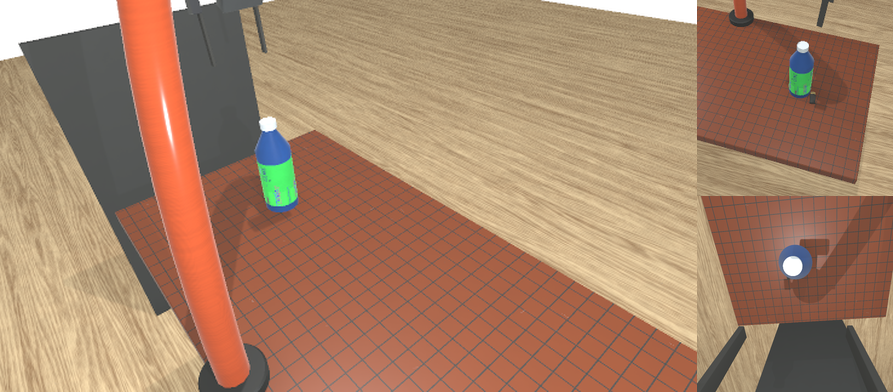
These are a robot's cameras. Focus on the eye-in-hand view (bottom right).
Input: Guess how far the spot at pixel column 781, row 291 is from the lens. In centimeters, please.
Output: 40.9cm or so.
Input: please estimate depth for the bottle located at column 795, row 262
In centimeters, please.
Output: The bottle located at column 795, row 262 sits about 19.6cm away.
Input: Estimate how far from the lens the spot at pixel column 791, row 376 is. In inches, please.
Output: 24.6in or so.
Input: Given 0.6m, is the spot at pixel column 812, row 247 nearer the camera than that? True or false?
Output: true
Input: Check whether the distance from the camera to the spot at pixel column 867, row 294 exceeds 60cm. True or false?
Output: false
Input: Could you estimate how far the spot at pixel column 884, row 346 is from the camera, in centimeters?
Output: Estimated at 122.6cm.
